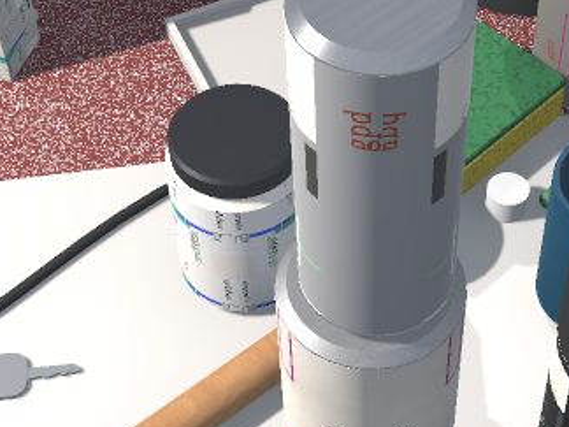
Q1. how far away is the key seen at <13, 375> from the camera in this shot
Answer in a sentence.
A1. The key seen at <13, 375> sits about 79.6 centimetres away.

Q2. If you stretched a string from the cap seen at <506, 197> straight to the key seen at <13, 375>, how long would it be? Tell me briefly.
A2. approx 29.4 centimetres

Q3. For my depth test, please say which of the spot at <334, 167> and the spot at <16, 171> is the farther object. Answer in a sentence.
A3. The more distant is the spot at <16, 171>.

